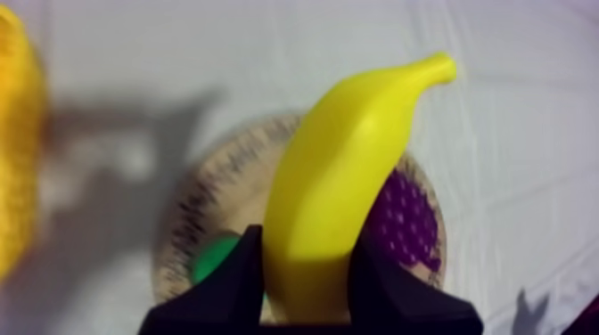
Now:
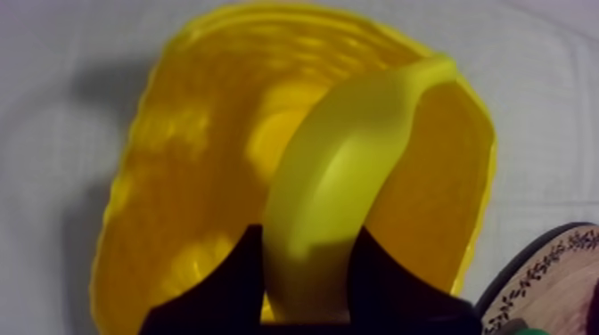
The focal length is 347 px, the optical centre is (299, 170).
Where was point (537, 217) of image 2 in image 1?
[219, 132]
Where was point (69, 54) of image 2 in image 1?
out of view
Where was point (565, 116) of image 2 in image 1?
[253, 25]
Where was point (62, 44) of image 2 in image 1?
out of view
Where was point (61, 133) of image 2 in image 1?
out of view
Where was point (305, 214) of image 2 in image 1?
moved
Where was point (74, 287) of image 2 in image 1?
out of view
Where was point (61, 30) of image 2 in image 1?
out of view
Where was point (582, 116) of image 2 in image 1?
[283, 21]
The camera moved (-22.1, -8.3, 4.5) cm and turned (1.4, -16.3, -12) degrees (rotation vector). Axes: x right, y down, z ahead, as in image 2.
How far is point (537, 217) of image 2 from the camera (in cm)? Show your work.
In image 1: (219, 132)
Lens distortion: too large to triangulate
Depth by eye ≈ 29.1 cm
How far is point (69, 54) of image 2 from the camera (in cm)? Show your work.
In image 1: out of view, so can't triangulate
Depth by eye ≈ 26.0 cm
